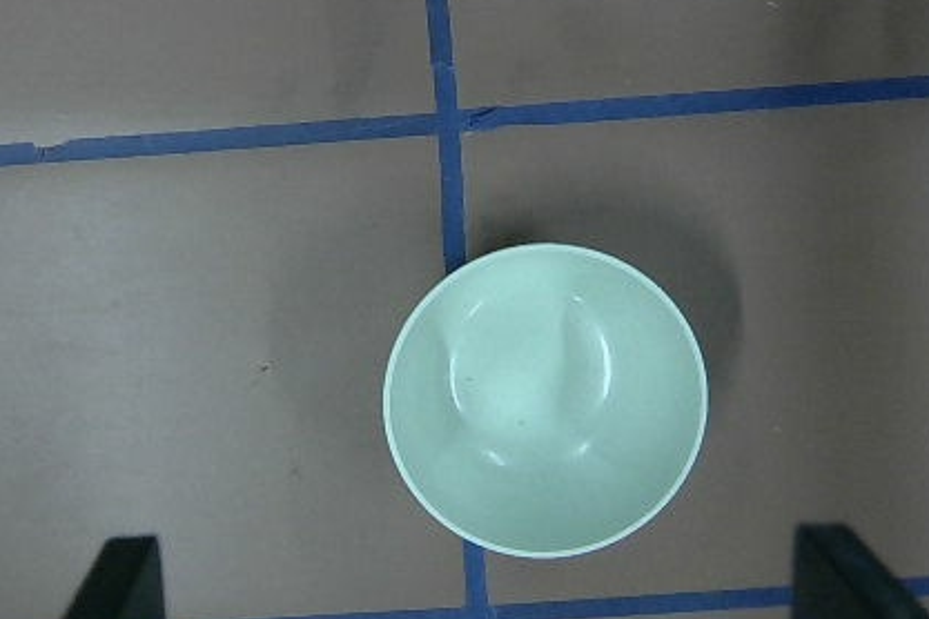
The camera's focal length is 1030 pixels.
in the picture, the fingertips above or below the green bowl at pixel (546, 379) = below
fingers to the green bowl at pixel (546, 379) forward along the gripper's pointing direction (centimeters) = 31.5
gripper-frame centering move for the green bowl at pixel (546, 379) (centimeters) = right: 5.7, down: 6.4
